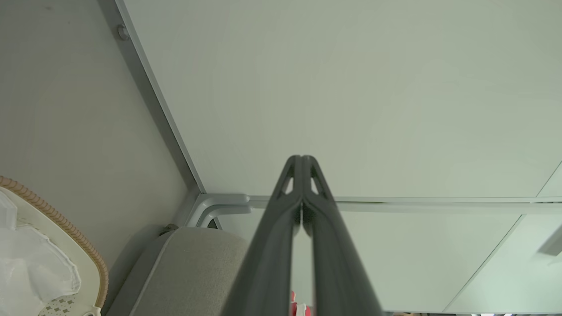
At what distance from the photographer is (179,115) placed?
70.9 cm

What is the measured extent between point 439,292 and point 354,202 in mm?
728

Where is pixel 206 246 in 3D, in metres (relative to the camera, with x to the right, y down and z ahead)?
(-0.212, 0.253, 0.683)

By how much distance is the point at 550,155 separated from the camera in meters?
0.606

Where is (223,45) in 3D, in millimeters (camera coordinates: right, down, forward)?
(-135, -270, 588)

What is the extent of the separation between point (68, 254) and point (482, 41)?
0.895m

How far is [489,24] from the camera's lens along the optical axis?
0.476m

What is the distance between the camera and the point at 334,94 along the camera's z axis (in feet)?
2.067

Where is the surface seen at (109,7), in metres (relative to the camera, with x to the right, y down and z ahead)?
(-0.394, -0.347, 0.563)

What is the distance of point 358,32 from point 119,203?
0.733m

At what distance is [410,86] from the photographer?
1.928 ft

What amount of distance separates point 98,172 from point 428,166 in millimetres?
904

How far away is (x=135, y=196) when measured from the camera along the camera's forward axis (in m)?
0.698

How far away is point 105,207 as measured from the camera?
1.964 feet

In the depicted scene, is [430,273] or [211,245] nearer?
[211,245]

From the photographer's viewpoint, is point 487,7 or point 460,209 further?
point 460,209

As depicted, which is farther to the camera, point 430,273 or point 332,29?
point 430,273

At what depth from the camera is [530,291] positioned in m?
0.976

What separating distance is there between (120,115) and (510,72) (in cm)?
98.1

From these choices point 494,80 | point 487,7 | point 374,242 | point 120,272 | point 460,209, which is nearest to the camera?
point 487,7

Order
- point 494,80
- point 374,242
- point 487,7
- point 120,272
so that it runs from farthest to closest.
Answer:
point 374,242, point 120,272, point 494,80, point 487,7

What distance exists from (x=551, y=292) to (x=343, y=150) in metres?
1.289

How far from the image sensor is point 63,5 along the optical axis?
518mm
